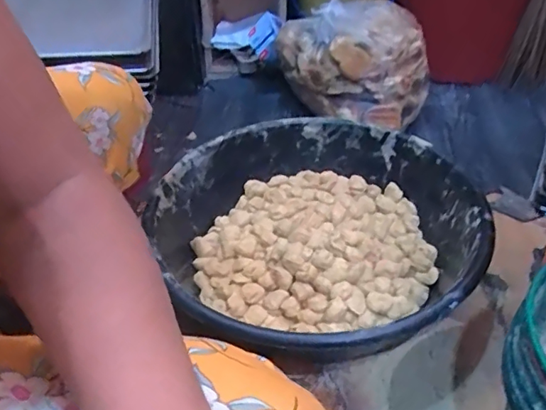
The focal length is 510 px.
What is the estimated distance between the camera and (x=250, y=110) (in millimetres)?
1536

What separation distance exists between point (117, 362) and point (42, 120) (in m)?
0.15

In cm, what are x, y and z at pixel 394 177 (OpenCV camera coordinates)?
(25.7, -5.8, 108.2)

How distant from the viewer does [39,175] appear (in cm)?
30.7

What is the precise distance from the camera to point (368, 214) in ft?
3.29

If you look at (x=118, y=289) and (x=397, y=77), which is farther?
(x=397, y=77)

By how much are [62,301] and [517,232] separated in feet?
3.20

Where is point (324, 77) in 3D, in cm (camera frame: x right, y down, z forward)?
(13.4, -32.9, 133.1)

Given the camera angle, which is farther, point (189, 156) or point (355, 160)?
point (355, 160)

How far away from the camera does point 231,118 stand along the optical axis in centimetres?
158.9

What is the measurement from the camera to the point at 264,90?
1513mm

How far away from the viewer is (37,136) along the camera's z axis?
0.30 m

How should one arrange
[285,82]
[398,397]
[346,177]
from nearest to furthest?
[398,397]
[346,177]
[285,82]

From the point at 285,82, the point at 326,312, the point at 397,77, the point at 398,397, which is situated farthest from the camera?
the point at 285,82

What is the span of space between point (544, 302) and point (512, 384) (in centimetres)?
11.4

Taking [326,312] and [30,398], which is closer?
[30,398]

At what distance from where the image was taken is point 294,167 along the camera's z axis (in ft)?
3.81

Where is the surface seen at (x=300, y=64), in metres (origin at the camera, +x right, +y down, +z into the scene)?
(0.072, -0.361, 1.327)

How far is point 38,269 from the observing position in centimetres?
31.0

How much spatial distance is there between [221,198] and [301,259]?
0.28 meters

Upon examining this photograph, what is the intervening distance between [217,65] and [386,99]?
2.227 feet

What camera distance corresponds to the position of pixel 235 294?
0.87 meters

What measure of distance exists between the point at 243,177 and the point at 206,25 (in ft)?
2.47
